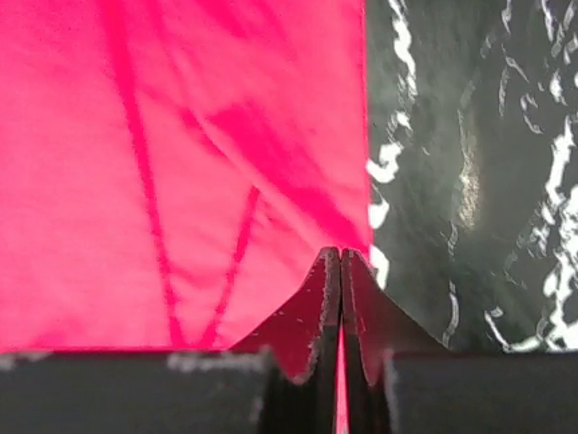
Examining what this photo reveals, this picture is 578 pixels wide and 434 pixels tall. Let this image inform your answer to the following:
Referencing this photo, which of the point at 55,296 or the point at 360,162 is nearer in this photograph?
the point at 360,162

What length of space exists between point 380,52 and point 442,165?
0.075m

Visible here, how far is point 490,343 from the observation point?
35.6 centimetres

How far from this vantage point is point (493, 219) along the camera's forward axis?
310 millimetres

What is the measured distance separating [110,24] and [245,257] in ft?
0.464

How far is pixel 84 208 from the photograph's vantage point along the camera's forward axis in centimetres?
29.0

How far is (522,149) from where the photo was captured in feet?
0.952

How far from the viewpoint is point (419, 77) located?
0.268 metres

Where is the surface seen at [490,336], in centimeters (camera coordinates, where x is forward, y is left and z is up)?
(35.3, -13.9, -8.3)

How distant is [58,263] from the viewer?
1.002ft

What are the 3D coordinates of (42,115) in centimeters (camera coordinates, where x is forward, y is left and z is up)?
(26.5, 11.9, 4.9)

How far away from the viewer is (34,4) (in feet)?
0.789

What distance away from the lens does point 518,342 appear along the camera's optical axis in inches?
14.07

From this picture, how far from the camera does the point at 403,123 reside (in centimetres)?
28.0

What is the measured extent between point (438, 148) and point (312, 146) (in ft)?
0.234

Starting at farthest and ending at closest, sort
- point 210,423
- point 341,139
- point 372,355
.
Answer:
point 341,139, point 372,355, point 210,423

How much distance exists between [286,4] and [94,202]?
14.4 centimetres

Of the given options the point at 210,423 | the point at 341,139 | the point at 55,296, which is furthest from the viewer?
the point at 55,296

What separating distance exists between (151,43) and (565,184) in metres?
0.246

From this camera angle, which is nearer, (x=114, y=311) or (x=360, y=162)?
(x=360, y=162)

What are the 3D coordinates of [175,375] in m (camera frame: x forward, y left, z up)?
(0.035, 0.007, -0.010)

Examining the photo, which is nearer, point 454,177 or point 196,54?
point 196,54

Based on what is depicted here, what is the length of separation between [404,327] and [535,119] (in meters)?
0.239
